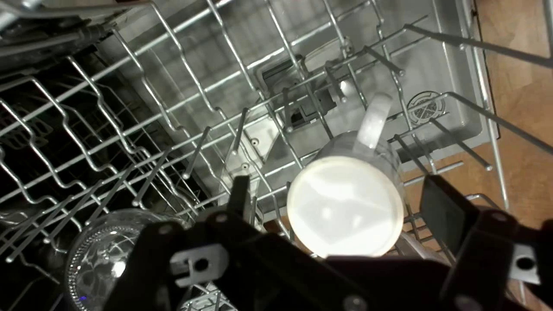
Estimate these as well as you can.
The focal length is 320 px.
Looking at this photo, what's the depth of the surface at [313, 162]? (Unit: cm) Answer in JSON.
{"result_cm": 22.2}
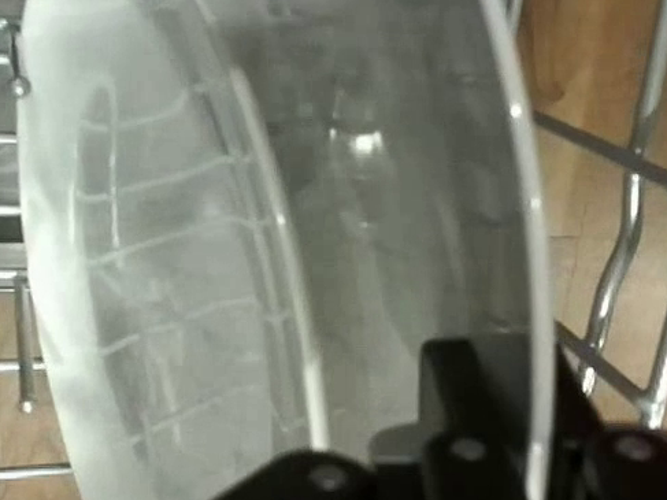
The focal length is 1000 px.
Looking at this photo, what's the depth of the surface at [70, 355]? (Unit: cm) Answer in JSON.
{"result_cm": 32.3}
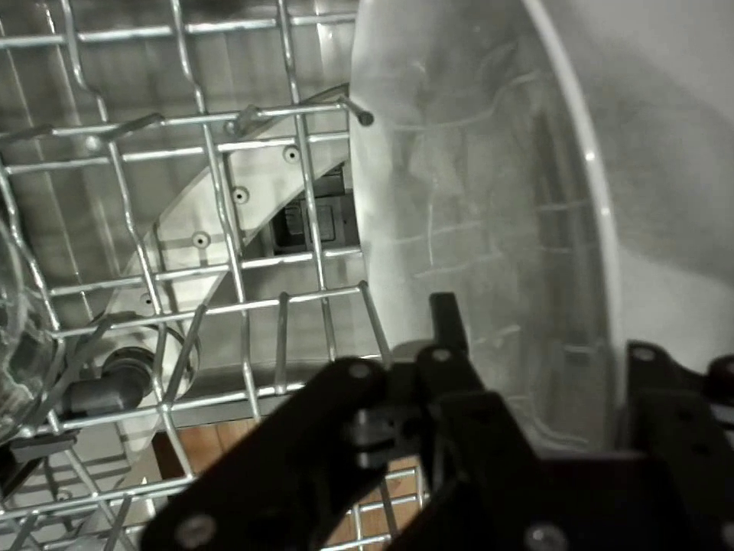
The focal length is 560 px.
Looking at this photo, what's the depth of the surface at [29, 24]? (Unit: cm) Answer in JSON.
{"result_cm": 60.4}
